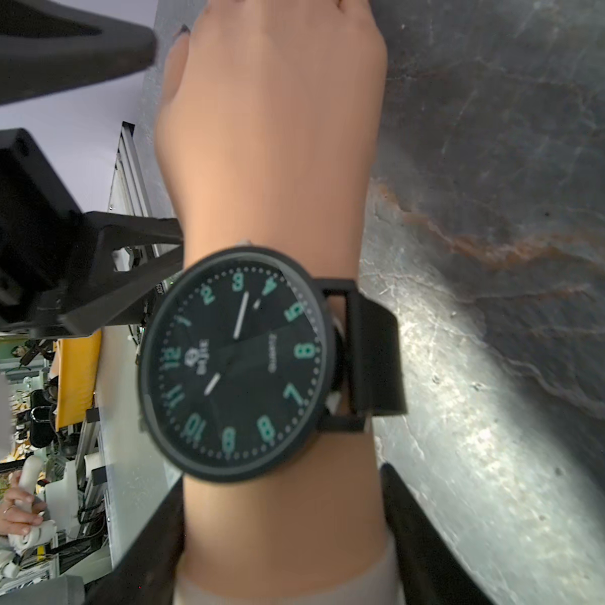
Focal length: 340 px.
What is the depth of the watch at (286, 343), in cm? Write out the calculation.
True size ≈ 5.8 cm
Edges: (140, 406), (378, 304)
Size in pixels = √((378 - 140)² + (406 - 304)²) = 259 px
Depth = focal length × true size / size in pixels = 340 × 5.8 / 259 = 7.6 cm
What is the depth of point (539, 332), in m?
0.10
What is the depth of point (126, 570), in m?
0.06
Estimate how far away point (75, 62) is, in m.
0.09
